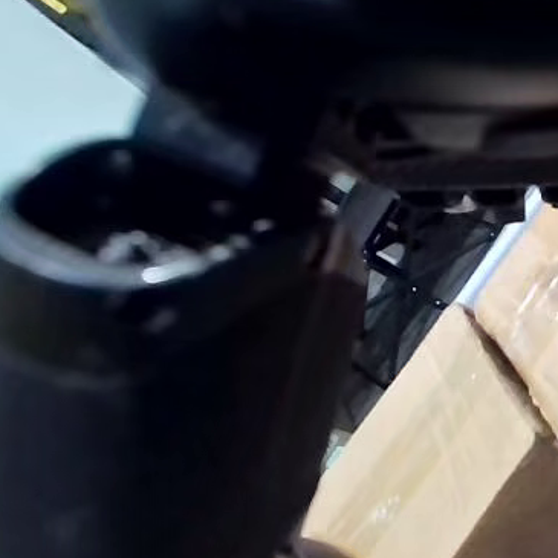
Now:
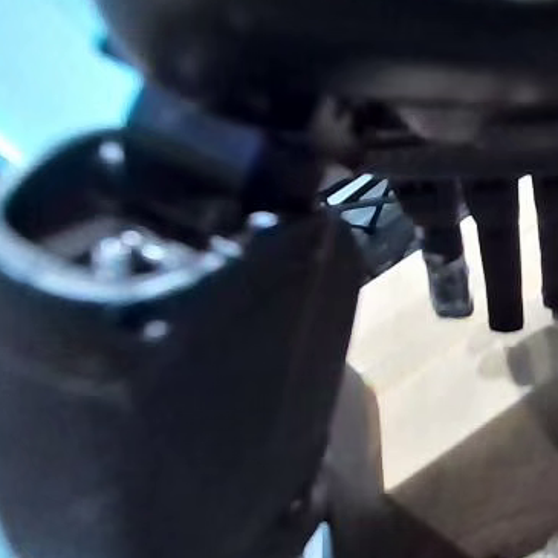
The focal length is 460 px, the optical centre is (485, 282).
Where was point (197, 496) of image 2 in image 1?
on the gripper
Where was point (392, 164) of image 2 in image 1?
on the gripper
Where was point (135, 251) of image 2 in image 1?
on the gripper
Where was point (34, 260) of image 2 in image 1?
on the gripper
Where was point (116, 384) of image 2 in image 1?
on the gripper
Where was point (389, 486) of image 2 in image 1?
out of view
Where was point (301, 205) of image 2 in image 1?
on the gripper
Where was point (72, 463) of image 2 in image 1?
on the gripper
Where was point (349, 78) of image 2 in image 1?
on the gripper
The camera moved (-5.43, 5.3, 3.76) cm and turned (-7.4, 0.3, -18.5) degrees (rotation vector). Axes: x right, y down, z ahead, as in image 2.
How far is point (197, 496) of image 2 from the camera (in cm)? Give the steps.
In image 1: it moves with the camera, so can't triangulate
Depth: about 5.2 cm
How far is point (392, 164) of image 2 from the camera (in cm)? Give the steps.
In image 1: it moves with the camera, so can't triangulate
Depth: about 6.3 cm
